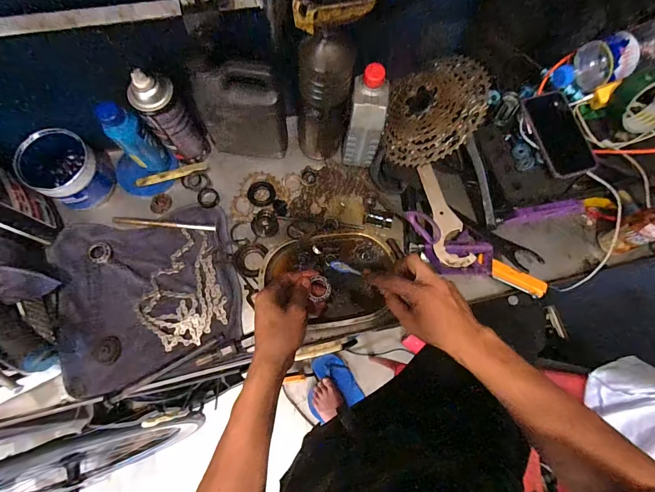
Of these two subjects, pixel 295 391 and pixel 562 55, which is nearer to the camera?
pixel 562 55

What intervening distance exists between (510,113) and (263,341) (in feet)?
1.802

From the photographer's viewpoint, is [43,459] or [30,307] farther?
[43,459]

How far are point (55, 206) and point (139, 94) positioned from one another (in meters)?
0.278

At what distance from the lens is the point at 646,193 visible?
0.573 metres

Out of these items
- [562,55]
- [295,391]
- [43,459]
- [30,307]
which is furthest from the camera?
[295,391]

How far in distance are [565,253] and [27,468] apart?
130.1 cm

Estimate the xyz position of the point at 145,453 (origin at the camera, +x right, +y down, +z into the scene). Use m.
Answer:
(-0.587, 0.671, 1.123)

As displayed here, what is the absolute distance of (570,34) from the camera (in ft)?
1.817

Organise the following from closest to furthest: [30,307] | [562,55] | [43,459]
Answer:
1. [30,307]
2. [562,55]
3. [43,459]

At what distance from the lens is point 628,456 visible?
0.334 metres

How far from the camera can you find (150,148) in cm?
57.3

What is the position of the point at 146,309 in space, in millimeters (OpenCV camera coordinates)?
(-284, 101, 549)

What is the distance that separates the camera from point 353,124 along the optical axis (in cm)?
53.6

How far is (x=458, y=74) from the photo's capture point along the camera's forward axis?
558 mm

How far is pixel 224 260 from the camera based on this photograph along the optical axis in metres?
0.580

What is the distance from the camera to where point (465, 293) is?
0.621 meters

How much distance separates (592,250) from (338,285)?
45.4 centimetres

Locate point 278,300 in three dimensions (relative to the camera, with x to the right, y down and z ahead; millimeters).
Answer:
(-61, 69, 435)

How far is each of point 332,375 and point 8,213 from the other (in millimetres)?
1064

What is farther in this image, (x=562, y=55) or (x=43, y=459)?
(x=43, y=459)

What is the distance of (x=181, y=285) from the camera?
22.28 inches

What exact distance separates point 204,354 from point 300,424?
89.0cm
